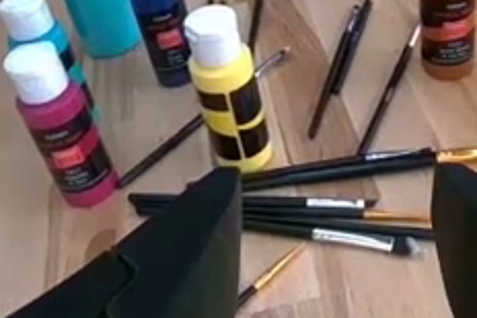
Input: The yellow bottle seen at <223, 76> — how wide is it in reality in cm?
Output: about 3.2 cm
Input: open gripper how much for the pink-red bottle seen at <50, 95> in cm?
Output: about 3.2 cm
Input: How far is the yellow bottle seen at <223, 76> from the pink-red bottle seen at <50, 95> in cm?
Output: about 8.9 cm
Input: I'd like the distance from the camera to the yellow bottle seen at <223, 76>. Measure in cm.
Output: about 34.5 cm
